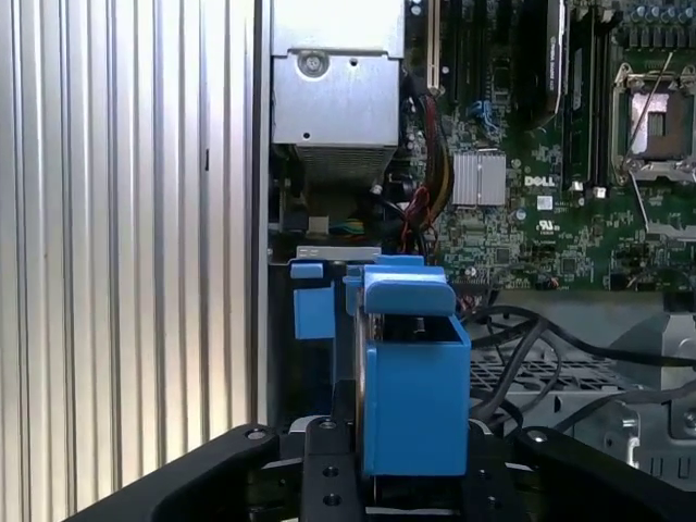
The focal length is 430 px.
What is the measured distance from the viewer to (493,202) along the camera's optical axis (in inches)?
14.03

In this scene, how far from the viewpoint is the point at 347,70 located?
21.2 cm

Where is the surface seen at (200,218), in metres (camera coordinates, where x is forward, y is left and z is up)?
(0.367, 0.125, 0.042)

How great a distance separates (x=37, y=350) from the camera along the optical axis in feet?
1.175

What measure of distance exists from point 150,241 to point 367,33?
0.250 meters

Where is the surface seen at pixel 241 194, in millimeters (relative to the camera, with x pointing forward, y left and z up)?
(370, 90, 62)

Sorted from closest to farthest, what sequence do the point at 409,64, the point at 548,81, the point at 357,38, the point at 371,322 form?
the point at 371,322 < the point at 357,38 < the point at 548,81 < the point at 409,64

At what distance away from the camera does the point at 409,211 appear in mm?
303

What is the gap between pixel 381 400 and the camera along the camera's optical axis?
0.301 feet

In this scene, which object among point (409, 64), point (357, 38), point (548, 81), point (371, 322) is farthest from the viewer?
point (409, 64)

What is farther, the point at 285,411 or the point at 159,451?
the point at 159,451

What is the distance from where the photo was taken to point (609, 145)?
364mm

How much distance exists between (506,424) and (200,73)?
1.200ft

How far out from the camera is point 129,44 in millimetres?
360

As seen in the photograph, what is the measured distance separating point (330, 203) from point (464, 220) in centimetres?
11.4

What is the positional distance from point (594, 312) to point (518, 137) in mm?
171

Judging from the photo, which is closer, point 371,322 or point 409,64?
point 371,322

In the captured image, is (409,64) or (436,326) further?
(409,64)

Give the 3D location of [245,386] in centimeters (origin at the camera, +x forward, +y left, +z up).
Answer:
(37.1, 8.8, -10.3)

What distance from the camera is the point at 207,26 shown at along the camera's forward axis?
0.366 metres

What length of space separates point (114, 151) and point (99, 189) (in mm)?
34

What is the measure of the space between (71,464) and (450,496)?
0.390 meters

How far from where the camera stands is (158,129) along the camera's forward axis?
362mm
